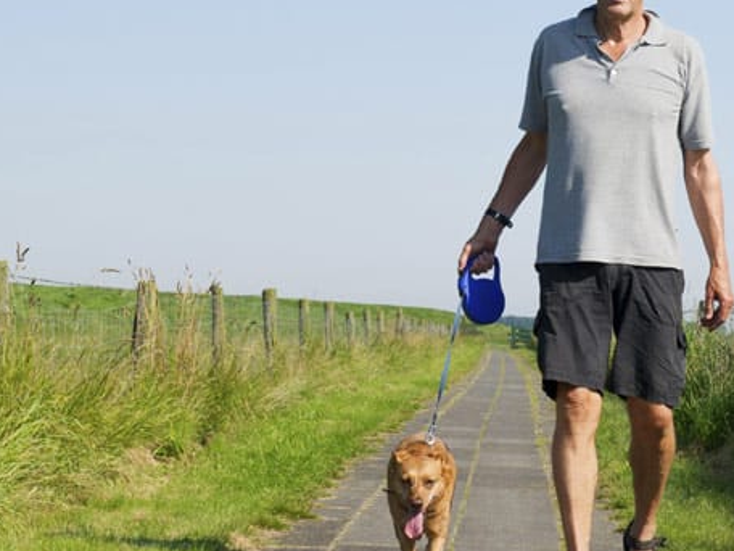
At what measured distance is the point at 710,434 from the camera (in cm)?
1063

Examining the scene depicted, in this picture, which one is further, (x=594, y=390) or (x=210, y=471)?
(x=210, y=471)

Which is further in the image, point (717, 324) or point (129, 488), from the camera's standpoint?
point (129, 488)

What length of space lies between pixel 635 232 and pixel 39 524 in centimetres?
336

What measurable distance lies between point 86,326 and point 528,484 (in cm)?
327

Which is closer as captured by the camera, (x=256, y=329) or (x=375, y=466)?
(x=375, y=466)

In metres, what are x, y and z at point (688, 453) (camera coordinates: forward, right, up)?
(10.85, 2.63, -1.46)

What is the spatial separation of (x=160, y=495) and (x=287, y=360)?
8858 millimetres

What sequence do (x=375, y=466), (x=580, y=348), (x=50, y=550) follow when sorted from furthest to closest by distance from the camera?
(x=375, y=466), (x=50, y=550), (x=580, y=348)

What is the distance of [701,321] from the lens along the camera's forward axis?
5479mm

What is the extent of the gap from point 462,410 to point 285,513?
30.9 ft

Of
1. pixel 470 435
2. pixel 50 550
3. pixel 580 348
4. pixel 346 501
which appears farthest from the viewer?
pixel 470 435

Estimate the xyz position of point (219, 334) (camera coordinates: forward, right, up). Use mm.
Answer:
(12163, -1319, -527)

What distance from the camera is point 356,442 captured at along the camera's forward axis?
1098cm

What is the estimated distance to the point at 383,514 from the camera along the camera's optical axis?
24.6 ft

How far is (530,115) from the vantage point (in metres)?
5.35

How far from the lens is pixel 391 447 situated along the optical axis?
1099cm

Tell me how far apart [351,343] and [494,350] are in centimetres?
4221

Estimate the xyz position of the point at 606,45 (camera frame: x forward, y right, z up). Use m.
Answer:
(5.09, 0.92, 0.88)

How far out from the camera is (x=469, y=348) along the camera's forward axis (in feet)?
171

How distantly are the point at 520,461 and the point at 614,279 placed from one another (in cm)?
561

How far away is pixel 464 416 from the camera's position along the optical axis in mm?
15485

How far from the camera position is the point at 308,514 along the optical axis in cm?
742
